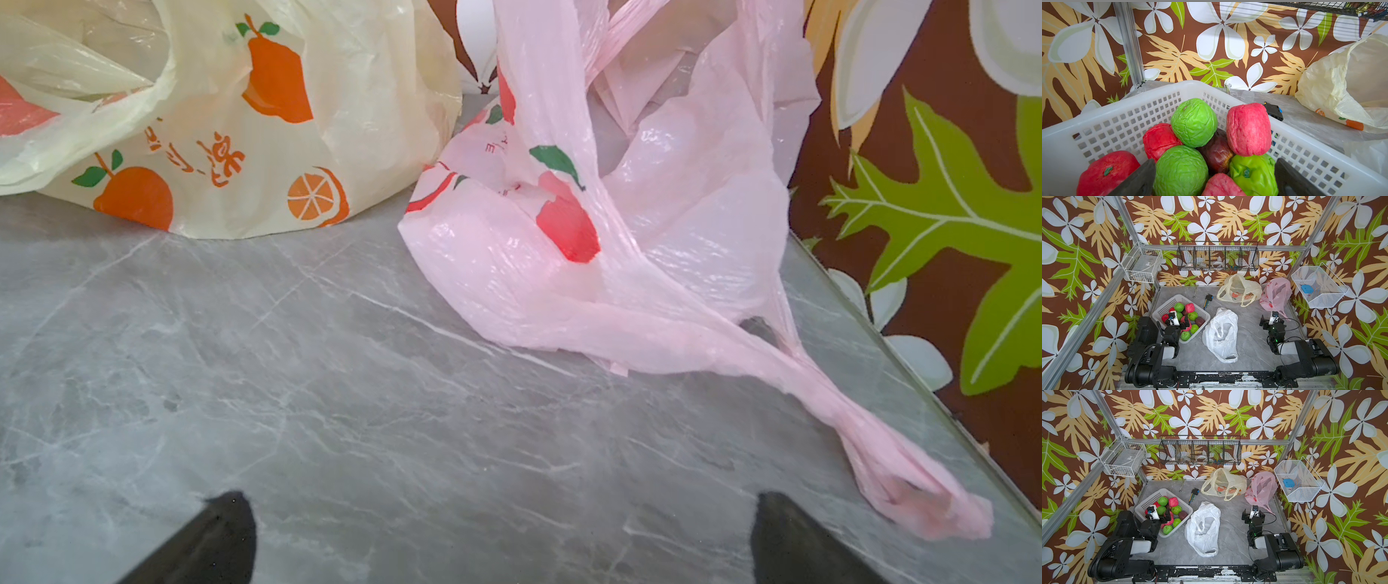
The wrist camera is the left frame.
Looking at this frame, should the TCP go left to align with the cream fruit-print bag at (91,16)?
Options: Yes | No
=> Yes
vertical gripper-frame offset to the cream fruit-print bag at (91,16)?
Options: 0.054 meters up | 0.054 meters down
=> 0.054 meters up
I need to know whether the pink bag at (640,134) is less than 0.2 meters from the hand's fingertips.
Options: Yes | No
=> No
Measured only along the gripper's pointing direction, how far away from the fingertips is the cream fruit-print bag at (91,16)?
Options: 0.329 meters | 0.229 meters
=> 0.329 meters
